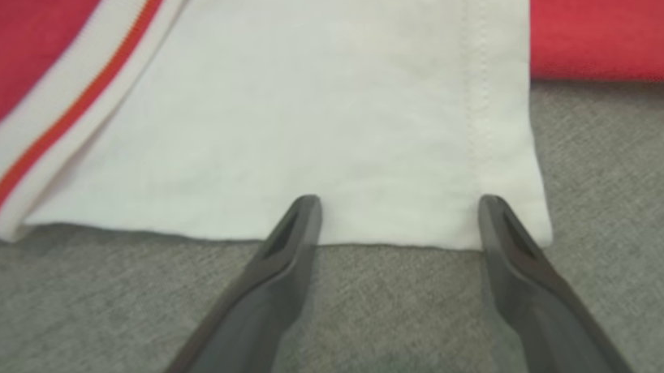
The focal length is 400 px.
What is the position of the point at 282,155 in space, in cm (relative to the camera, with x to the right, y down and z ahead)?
(-1.2, -0.8, 10.2)

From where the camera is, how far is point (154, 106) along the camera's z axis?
10.4 cm

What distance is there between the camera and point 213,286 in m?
0.10

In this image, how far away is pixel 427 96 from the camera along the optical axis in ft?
0.34

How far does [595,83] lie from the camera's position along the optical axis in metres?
0.11

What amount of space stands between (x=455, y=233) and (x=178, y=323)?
0.225 feet

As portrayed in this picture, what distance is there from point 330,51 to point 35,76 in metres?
0.07

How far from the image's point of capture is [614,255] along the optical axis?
9.8 cm

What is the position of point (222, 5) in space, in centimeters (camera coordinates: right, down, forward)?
(-2.9, -4.8, 10.9)

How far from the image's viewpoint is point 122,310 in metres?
0.10

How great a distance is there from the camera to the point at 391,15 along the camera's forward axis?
0.10m

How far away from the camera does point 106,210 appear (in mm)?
97

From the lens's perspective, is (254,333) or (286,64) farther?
(286,64)

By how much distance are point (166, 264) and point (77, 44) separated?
0.196 feet

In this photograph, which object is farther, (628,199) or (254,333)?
(628,199)

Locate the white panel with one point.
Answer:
(324,85)
